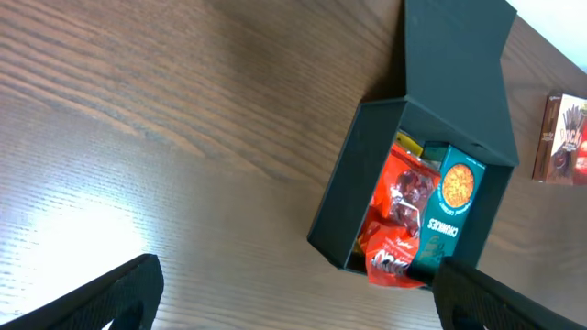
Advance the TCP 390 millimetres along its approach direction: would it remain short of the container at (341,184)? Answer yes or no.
No

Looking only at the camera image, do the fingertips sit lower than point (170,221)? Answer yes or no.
Yes

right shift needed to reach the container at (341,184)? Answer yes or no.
Yes

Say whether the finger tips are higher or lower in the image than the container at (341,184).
Lower

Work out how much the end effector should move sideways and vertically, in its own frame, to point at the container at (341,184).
Right 53 millimetres, down 100 millimetres

